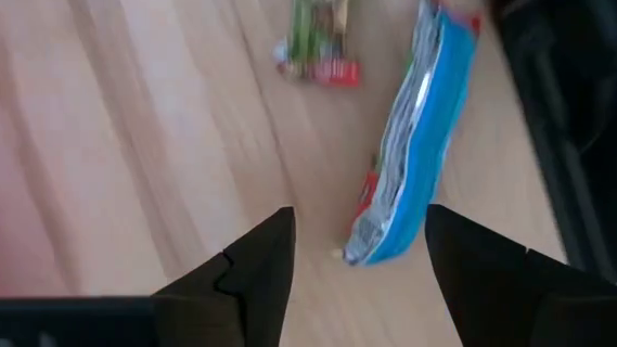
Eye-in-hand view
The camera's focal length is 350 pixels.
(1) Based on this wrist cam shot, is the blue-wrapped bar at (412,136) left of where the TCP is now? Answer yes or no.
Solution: no
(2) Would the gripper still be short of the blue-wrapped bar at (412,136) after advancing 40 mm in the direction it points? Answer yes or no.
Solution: no
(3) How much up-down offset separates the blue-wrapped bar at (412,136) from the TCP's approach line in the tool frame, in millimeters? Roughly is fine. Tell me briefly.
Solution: The blue-wrapped bar at (412,136) is 17 mm up.
